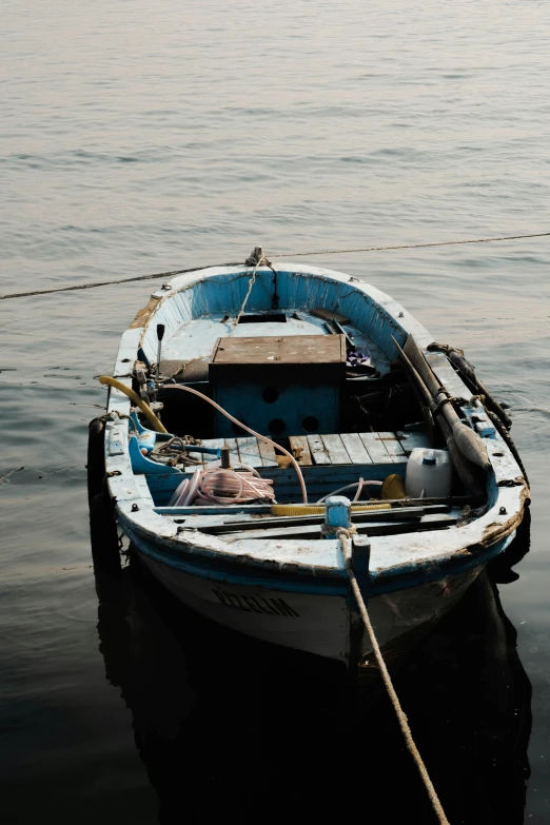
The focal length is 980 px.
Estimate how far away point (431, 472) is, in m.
5.95
